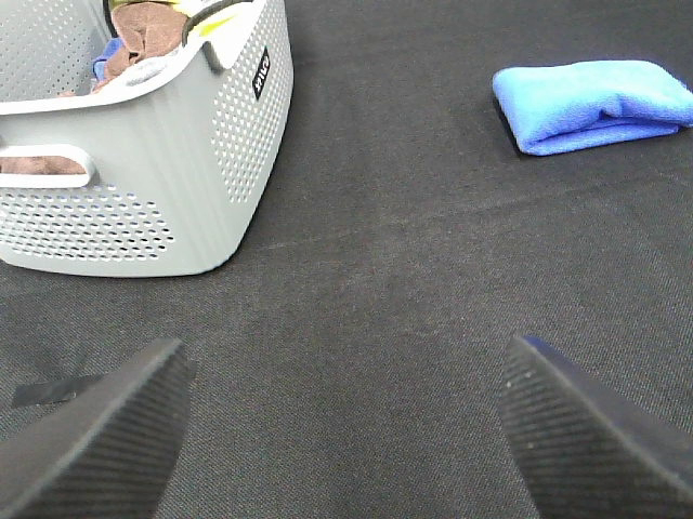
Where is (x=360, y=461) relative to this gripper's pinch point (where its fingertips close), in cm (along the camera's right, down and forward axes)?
(1.0, 11.6, 23.0)

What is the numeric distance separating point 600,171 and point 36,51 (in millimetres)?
572

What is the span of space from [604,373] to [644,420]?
329 mm

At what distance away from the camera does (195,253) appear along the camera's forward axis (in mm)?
435

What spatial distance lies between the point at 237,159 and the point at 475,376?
251 millimetres

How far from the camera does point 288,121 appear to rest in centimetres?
59.1

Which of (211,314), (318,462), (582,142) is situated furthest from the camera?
(582,142)

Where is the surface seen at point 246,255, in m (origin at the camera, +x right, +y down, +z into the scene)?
(-0.087, 0.018, 0.472)

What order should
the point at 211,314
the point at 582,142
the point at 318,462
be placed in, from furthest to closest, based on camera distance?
the point at 582,142 > the point at 211,314 > the point at 318,462

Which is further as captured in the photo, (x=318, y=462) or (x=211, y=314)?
(x=211, y=314)

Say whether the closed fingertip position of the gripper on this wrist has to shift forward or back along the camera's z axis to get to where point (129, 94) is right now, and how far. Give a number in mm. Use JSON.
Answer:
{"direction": "forward", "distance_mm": 193}

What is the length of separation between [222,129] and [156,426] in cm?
33.0

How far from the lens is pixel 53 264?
1.504 ft

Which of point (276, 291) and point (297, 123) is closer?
point (276, 291)

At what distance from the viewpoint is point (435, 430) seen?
36.0 cm

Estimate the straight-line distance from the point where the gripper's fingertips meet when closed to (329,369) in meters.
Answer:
0.282

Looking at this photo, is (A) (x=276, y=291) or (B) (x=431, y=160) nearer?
(A) (x=276, y=291)

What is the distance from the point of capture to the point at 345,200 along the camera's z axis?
0.506m

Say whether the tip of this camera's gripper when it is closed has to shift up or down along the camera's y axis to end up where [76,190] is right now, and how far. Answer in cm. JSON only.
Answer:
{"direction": "up", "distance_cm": 6.3}

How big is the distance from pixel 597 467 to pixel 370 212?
0.416 meters

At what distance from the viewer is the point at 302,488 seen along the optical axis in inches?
13.51

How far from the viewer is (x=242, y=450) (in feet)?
1.186

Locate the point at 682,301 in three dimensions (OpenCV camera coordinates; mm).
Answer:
(256, 50, 409)

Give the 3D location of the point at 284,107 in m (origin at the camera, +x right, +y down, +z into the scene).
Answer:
(-0.063, -0.134, 0.558)

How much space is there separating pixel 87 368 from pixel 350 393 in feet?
0.668

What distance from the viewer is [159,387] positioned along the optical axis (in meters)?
0.102

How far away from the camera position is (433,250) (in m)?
0.460
